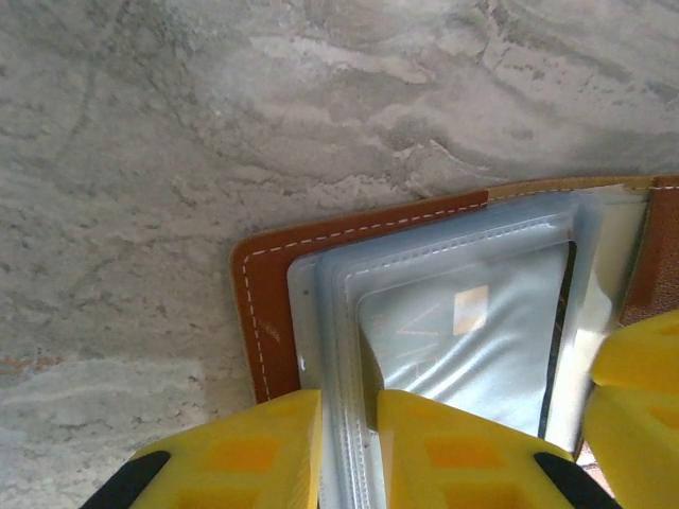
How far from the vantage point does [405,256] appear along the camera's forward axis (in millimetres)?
86

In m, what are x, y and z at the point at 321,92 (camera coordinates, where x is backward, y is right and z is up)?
(-0.072, -0.004, 0.028)

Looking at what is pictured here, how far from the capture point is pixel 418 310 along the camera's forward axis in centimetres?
9.3

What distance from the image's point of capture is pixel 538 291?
0.355 feet

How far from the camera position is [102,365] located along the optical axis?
7.8cm

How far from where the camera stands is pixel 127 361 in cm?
7.9

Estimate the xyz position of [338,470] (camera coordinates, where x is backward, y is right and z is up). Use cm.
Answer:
(-10.0, -0.1, -5.2)

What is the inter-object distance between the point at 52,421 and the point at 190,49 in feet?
0.239

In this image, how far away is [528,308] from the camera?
0.109 m

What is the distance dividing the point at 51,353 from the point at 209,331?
1.07 inches

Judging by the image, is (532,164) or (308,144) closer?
(308,144)

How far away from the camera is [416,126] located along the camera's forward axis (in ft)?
0.269

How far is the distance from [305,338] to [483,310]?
0.149 feet

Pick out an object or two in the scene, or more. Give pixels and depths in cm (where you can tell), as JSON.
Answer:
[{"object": "clear sleeve", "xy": [329, 308]}, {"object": "credit cards", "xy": [467, 328], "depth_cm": 10.2}]

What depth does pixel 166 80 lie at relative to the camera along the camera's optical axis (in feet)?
0.206

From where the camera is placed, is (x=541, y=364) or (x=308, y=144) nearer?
(x=308, y=144)

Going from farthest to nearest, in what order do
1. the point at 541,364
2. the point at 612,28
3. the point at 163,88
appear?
the point at 541,364 > the point at 612,28 > the point at 163,88

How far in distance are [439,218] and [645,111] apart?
6.4 centimetres
